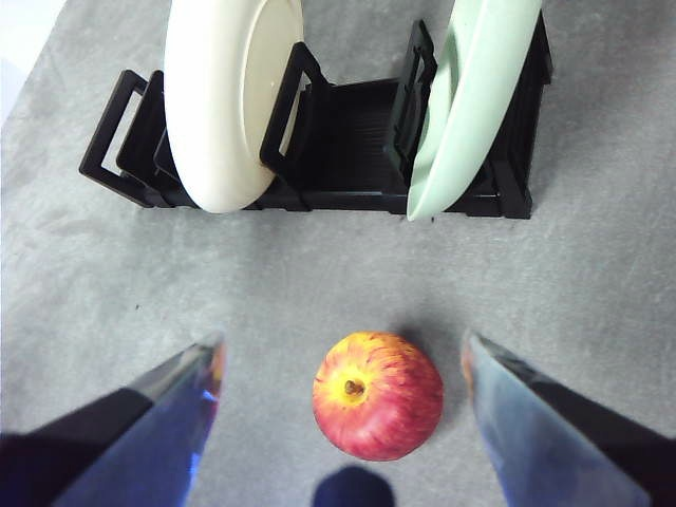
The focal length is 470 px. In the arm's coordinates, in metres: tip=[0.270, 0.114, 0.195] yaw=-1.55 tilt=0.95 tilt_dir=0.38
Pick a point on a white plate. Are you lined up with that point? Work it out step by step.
White plate: pixel (228, 48)
Spot straight below the gripper: (483, 433)
Gap right in the picture: about -0.084 m
Gap up in the picture: about 0.187 m
Picture right, in the arm's axes = (cos(yaw), sin(yaw)) = (cos(-1.55), sin(-1.55)) = (0.021, -1.000)
Picture up, in the arm's axes = (-sin(yaw), cos(yaw)) = (1.000, 0.021)
Move = gap right * picture right + gap up * picture up = -0.084 * (0.021, -1.000) + 0.187 * (1.000, 0.021) = (0.185, 0.088) m
New position = tip + move = (0.270, 0.114) + (0.185, 0.088) = (0.455, 0.202) m
Distance to move = sqrt(0.185^2 + 0.088^2) = 0.205 m
Lined up (within 0.02 m)? 0.205 >= 0.02, so no
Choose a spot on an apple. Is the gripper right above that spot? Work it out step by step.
Apple: pixel (378, 388)
Spot straight below the gripper: (483, 433)
Gap right in the picture: about -0.040 m
Gap up in the picture: about 0.016 m
Picture right, in the arm's axes = (cos(yaw), sin(yaw)) = (cos(-1.55), sin(-1.55)) = (0.021, -1.000)
Picture up, in the arm's axes = (-sin(yaw), cos(yaw)) = (1.000, 0.021)
Move = gap right * picture right + gap up * picture up = -0.040 * (0.021, -1.000) + 0.016 * (1.000, 0.021) = (0.015, 0.040) m
New position = tip + move = (0.270, 0.114) + (0.015, 0.040) = (0.285, 0.154) m
Distance to move = sqrt(0.015^2 + 0.040^2) = 0.043 m
Lined up (within 0.02 m)? 0.043 >= 0.02, so no
